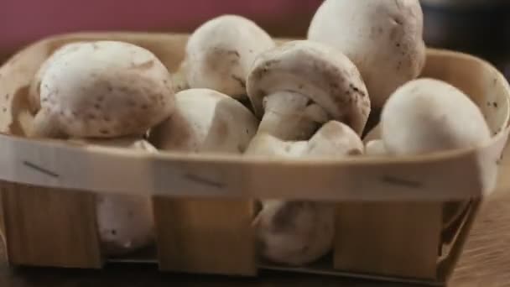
Question: How far apart, point to point, are point <301, 180> and the wooden basket slat @ <205, 236>?
Answer: 2.1 inches.

Question: Distance of the wooden basket slat @ <205, 236> from the lens?
Answer: 19.1 inches.

Question: Checking: how far is the mushroom stem @ <291, 116> from my camera right now?
Answer: 19.8 inches.

Question: Depth estimate for point <301, 180>, please.
Answer: 17.9 inches.

Question: How far from the camera would you say point <320, 89> is?
Answer: 19.4 inches.

Question: How far from the camera would you say point <113, 138> is?
Answer: 19.6 inches.

